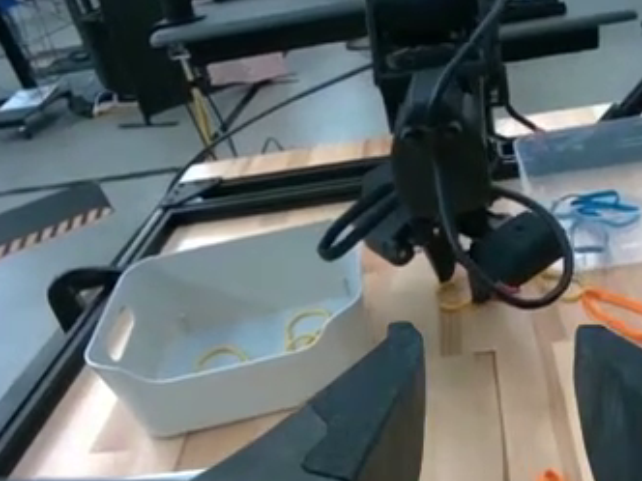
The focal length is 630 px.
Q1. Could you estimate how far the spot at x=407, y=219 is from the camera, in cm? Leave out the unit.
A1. 42.4

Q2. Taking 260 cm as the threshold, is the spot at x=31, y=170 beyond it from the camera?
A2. Yes.

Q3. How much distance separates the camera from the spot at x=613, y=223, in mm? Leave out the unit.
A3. 551

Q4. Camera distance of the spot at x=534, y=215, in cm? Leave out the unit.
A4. 43.2

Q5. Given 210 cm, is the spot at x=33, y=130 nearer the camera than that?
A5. No.

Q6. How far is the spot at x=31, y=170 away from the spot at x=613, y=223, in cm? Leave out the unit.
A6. 376.3

